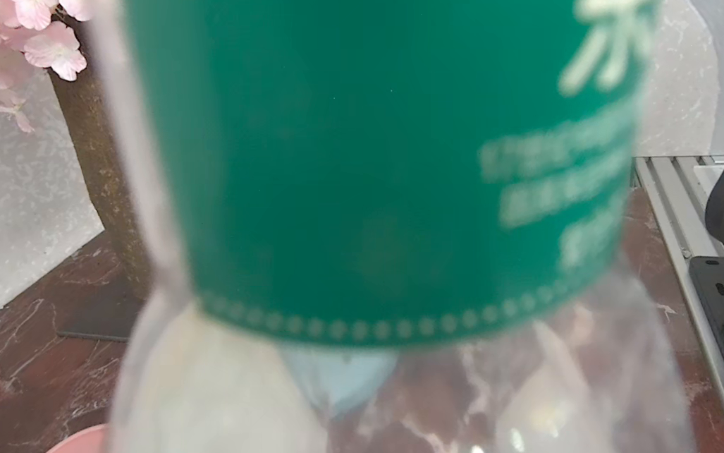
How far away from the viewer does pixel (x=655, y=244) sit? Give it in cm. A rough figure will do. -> 46 cm
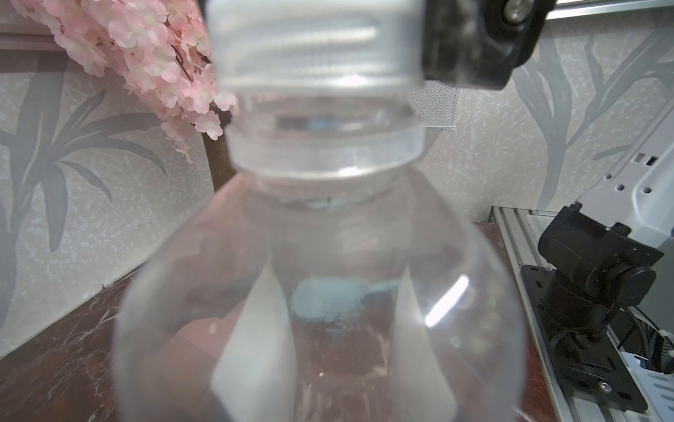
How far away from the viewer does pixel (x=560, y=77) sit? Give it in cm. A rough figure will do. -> 47 cm
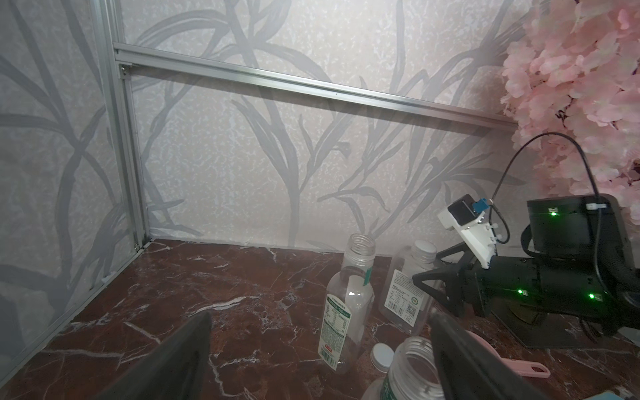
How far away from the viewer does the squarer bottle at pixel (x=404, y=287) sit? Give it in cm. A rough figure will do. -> 41 cm
